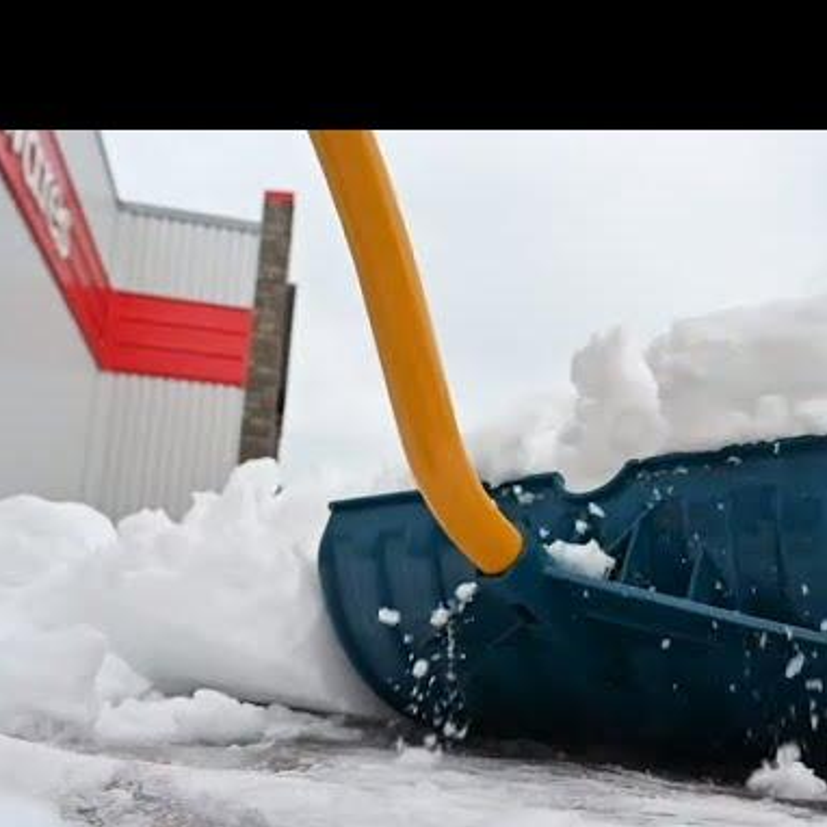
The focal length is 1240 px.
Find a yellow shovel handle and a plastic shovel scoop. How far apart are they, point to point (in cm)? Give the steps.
Yellow shovel handle: pixel (412, 351), depth ≈ 77.6 cm
Plastic shovel scoop: pixel (709, 579), depth ≈ 94.9 cm
Difference across the image ≈ 25.6 cm
Depth difference = 94.9 − 77.6 = 17.3 cm
Distance = √(difference across the image² + depth difference²) = √(25.6² + 17.3²) = 30.9 cm
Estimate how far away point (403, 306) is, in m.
0.764
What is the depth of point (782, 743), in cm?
93.1
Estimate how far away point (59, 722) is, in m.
0.921
